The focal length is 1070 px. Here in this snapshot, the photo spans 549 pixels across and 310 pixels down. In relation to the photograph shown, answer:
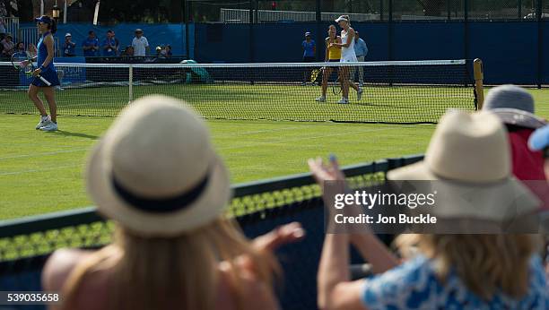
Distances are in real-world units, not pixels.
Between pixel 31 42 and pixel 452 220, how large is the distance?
118 feet

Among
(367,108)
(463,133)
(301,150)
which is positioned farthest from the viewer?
(367,108)

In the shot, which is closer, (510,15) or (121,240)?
(121,240)

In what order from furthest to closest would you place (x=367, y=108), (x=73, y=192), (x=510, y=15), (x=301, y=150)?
(x=510, y=15) → (x=367, y=108) → (x=301, y=150) → (x=73, y=192)

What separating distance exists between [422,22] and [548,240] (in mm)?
28521

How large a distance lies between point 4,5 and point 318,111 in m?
25.8

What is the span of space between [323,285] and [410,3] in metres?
32.8

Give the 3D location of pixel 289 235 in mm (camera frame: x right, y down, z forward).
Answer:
(42, 226, 3021)

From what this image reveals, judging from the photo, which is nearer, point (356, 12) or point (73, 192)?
point (73, 192)

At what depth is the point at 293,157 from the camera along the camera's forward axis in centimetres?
1316

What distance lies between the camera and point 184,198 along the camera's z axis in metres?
2.59

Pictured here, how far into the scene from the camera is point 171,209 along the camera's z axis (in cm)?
258

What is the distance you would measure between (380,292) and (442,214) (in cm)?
31

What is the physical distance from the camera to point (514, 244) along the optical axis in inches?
118

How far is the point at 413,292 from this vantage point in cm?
300

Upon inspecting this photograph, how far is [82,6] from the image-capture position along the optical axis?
173 feet

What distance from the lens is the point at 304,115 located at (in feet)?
64.9

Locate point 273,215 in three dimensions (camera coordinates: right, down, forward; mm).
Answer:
(-5, 246, 4355)

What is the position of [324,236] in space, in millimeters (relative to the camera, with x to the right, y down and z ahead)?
(221, 360, 4758)

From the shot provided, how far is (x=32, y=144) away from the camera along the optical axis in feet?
49.2

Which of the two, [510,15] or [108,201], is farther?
[510,15]

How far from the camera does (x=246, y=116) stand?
19.8 m

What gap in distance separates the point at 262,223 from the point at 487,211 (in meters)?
1.38
